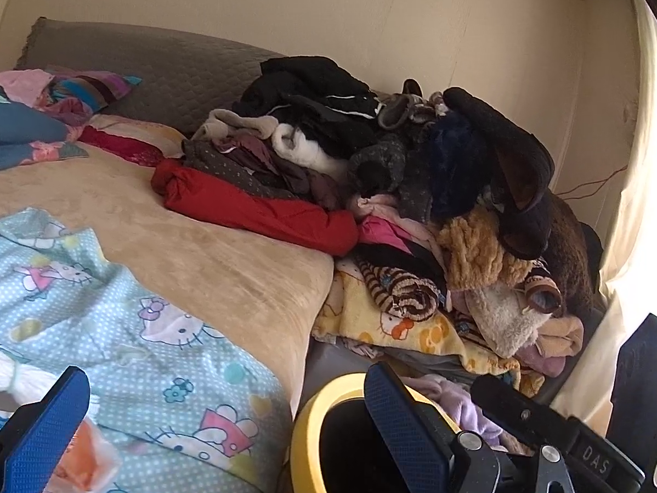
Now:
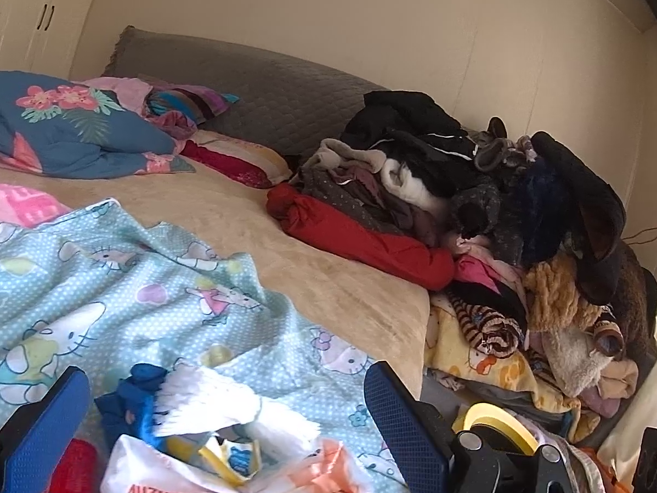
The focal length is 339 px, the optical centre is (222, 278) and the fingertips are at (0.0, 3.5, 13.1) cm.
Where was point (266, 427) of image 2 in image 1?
[23, 395]
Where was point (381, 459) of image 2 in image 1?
[195, 441]
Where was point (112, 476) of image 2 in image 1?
out of view
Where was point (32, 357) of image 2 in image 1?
out of view
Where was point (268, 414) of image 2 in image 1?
[24, 382]
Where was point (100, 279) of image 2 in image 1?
out of view
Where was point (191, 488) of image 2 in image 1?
out of view
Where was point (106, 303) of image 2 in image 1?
out of view
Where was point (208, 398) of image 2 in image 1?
out of view
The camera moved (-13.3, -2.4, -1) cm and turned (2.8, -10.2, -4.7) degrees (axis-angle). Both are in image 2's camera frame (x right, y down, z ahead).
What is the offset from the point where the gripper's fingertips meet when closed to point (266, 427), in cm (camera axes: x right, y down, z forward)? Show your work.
In image 1: (23, 395)
Lens distortion: too large to triangulate
Depth ≈ 21.5 cm
Right of the camera ≈ 3.0 cm
Down from the camera ≈ 10.2 cm
Offset = (right, down, depth) - fingertips = (3.0, 10.2, 21.5) - (0.0, 3.5, 13.1) = (3.0, 6.7, 8.4) cm
Between the fingers? no
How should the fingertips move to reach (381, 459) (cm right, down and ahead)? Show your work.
In image 1: (195, 441)
Lens distortion: too large to triangulate
Depth ≈ 24.9 cm
Right of the camera ≈ 14.4 cm
Down from the camera ≈ 16.3 cm
Offset = (right, down, depth) - fingertips = (14.4, 16.3, 24.9) - (0.0, 3.5, 13.1) = (14.4, 12.8, 11.8) cm
Between the fingers? no
